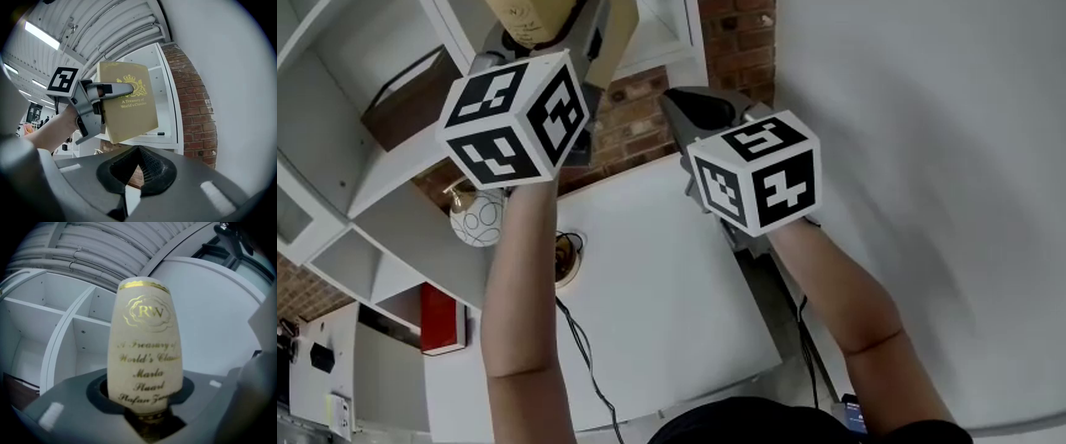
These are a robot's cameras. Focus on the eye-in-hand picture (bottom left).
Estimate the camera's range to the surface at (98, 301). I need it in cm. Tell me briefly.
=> About 38.5 centimetres from the camera.
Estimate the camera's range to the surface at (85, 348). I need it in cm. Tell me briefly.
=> About 25.9 centimetres from the camera.
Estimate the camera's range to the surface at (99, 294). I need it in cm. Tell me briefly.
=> About 35.1 centimetres from the camera.
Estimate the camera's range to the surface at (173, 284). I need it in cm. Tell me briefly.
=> About 59.9 centimetres from the camera.
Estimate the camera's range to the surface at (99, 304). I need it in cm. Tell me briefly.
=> About 40.6 centimetres from the camera.
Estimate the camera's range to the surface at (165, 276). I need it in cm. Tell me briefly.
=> About 70.6 centimetres from the camera.
